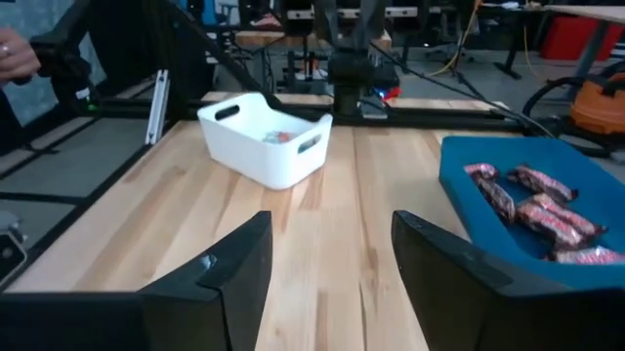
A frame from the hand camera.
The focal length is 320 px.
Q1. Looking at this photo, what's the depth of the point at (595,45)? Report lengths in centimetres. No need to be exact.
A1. 278 cm.

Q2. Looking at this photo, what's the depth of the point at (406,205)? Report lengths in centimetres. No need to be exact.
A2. 45 cm.

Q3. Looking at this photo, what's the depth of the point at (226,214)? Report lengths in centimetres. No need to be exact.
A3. 43 cm.

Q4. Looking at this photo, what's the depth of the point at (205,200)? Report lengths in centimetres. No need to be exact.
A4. 45 cm.

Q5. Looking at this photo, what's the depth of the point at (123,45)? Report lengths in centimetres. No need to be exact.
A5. 304 cm.

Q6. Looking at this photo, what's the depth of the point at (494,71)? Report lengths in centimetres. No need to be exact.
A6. 383 cm.

